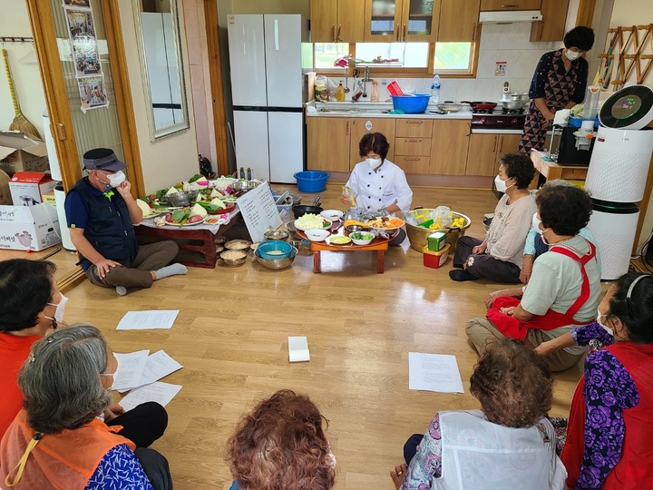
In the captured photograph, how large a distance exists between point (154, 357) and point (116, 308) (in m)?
0.69

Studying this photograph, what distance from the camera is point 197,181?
4.53 m

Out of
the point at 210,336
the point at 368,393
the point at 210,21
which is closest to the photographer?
the point at 368,393

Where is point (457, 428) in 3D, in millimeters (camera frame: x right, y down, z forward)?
(351, 492, 1281)

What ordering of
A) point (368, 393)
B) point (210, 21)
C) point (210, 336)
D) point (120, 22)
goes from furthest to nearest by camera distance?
1. point (210, 21)
2. point (120, 22)
3. point (210, 336)
4. point (368, 393)

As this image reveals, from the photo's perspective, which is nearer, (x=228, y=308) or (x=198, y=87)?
(x=228, y=308)

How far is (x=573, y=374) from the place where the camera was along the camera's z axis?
252 centimetres

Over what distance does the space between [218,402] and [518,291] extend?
1776 millimetres

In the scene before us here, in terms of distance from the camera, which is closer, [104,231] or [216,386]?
[216,386]

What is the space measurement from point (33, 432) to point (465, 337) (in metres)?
2.24

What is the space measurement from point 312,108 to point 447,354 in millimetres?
3989

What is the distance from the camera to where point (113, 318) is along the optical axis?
2.99 m

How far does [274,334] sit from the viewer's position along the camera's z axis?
9.34 feet

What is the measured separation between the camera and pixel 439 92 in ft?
19.7

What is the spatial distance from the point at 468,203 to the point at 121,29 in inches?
148

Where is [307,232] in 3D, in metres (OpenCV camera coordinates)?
(-0.15, -0.09, 3.60)

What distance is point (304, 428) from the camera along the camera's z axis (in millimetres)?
980

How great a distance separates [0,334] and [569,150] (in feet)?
12.0

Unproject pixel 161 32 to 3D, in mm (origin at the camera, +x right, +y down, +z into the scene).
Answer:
(-1464, -1891, 4254)

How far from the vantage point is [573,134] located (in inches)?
138

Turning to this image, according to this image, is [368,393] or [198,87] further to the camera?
[198,87]

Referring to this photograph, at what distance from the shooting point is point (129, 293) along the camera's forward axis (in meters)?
3.31

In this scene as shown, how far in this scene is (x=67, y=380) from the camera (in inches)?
46.2
